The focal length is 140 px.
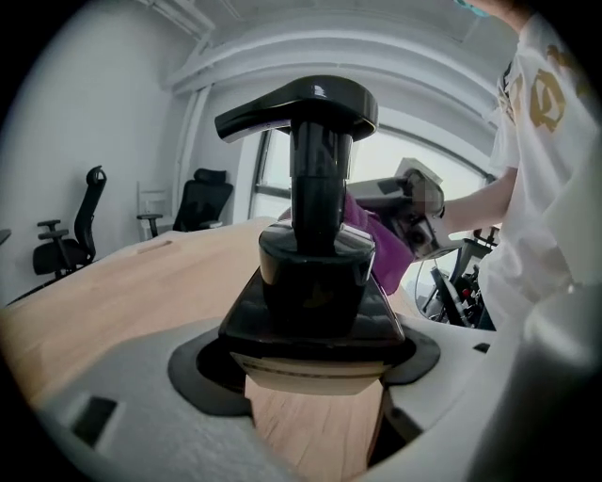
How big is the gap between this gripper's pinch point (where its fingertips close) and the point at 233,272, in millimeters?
242

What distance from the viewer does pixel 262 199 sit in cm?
154.8

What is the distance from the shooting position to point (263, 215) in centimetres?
161.0

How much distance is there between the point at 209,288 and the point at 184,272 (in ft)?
0.259

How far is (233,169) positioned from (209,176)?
0.830ft

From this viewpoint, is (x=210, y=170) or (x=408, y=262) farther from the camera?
(x=210, y=170)

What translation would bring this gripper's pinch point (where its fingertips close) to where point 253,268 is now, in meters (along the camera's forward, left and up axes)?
(0.208, 0.131, -0.012)

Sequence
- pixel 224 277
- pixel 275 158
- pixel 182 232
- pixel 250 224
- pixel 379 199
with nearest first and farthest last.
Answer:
pixel 379 199 → pixel 224 277 → pixel 250 224 → pixel 182 232 → pixel 275 158

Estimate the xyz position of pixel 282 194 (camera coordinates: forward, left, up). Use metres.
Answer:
(1.463, 0.249, 0.497)

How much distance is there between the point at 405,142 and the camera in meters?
1.053

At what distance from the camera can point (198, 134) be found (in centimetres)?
119.6

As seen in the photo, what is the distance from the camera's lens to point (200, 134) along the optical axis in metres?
1.196

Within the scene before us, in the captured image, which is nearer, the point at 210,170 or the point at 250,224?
the point at 250,224

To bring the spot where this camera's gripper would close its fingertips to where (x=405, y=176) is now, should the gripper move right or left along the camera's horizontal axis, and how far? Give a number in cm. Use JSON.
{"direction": "right", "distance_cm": 13.5}

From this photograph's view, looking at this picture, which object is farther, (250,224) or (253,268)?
(250,224)

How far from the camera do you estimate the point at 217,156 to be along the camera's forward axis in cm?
122.0

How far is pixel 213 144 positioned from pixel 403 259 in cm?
186.2

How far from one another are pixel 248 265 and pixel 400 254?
0.307m

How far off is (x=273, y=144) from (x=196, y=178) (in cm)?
88.2

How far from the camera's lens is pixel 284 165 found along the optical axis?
141.7 cm

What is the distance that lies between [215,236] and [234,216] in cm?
103.6

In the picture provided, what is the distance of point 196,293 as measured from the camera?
0.201 metres

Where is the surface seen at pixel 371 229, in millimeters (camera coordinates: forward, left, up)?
(152, -73, 13)

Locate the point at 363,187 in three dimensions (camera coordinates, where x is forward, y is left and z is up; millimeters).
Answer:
(147, -64, 59)

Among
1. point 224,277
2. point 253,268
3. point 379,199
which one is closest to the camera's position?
point 379,199

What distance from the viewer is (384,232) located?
0.153 metres
